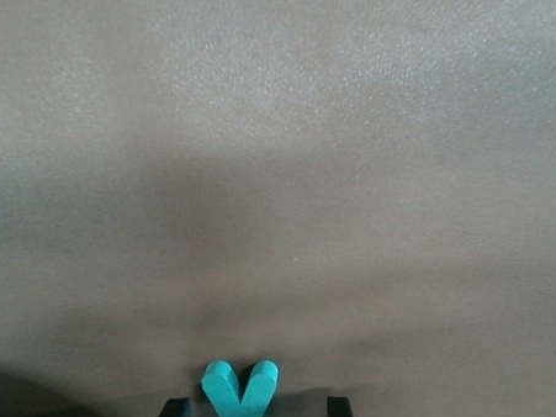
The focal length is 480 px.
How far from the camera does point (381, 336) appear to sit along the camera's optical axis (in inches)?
6.10

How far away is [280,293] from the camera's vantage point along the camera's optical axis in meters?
0.152

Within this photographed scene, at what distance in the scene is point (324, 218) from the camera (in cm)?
14.8

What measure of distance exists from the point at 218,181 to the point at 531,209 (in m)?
0.099

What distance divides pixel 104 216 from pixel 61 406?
0.067 meters

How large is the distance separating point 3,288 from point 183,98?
0.082 m

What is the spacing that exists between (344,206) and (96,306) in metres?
0.085

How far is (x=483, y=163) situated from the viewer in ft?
0.481

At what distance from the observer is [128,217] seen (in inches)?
5.80

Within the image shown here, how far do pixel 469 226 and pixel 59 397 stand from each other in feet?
0.477

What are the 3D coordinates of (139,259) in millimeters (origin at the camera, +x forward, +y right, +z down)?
(149, -43, 16)

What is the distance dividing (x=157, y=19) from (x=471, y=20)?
0.090 m

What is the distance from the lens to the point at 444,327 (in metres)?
0.155

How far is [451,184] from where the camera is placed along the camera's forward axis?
0.484 ft

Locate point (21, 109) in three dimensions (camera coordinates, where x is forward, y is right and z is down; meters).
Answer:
(0.142, -0.074, -0.029)

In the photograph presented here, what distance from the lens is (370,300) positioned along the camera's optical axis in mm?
153

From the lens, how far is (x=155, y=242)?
149 millimetres

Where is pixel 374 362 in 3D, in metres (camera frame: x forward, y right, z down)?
(0.156, 0.032, 0.052)
